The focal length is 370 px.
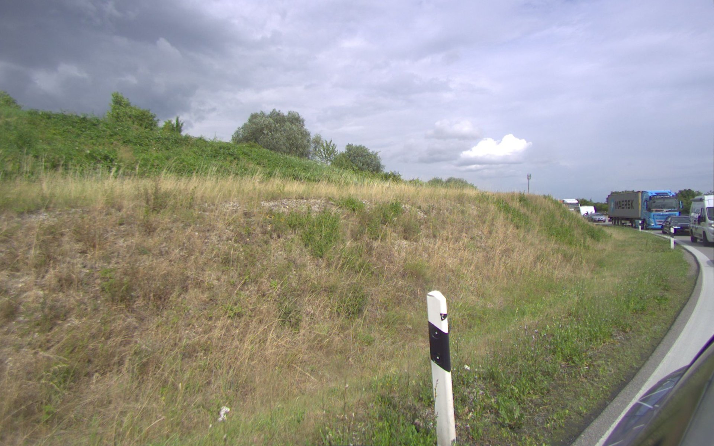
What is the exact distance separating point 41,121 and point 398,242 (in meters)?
17.6

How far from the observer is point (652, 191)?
37.2m

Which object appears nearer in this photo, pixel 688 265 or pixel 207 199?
pixel 207 199

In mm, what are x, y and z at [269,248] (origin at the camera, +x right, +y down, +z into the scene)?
(-1484, 515, 6646)

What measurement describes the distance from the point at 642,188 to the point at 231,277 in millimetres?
47496

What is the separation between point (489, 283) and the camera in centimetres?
882

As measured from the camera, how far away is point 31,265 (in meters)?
4.64

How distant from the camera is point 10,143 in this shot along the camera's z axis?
11.3 m

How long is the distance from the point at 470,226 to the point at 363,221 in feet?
16.6

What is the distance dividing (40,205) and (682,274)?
46.8ft

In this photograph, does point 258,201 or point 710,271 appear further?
point 710,271

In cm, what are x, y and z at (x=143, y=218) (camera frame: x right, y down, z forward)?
(-337, 0, 596)

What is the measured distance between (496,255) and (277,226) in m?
6.66

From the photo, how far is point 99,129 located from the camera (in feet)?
58.8

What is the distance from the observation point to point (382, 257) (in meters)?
7.94

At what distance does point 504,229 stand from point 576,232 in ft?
23.1

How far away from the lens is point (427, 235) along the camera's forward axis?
997 centimetres

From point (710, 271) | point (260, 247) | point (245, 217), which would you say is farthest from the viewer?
point (710, 271)

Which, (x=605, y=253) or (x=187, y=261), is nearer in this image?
(x=187, y=261)

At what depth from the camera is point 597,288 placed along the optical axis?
834 cm

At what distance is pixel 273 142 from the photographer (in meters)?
64.0

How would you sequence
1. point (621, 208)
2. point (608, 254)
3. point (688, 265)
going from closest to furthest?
point (688, 265) < point (608, 254) < point (621, 208)

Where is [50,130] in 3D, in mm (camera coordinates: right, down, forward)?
(-13451, -3778, 16431)
